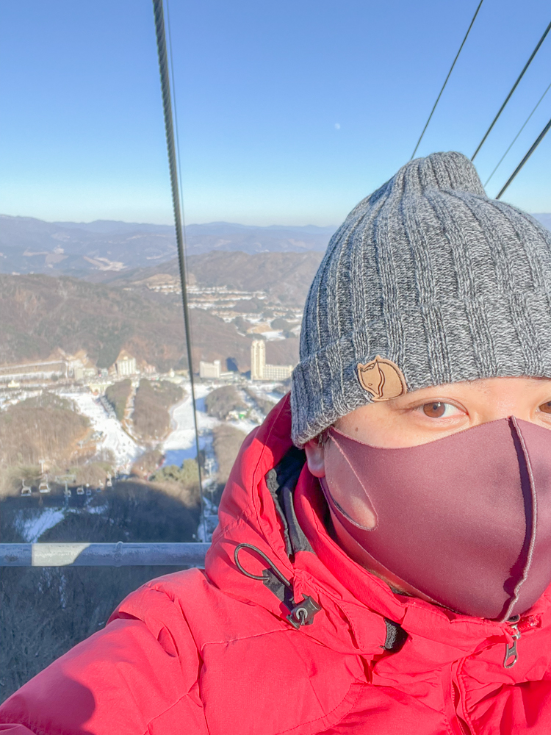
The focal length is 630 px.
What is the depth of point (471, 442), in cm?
45.3
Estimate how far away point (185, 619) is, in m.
0.504
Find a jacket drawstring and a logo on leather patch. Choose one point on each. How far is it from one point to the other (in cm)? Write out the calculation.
Jacket drawstring: at (300, 608), depth ≈ 49.1 cm
Logo on leather patch: at (382, 378), depth ≈ 47.9 cm
Gap across the image ≈ 19.0 cm
Depth gap = 49.1 − 47.9 = 1.2 cm
Total distance = √(gap across the image² + depth gap²) = √(19.0² + 1.2²) = 19.0 cm
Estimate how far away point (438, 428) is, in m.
0.467
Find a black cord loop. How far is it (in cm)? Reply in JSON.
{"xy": [265, 559], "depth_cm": 52.4}
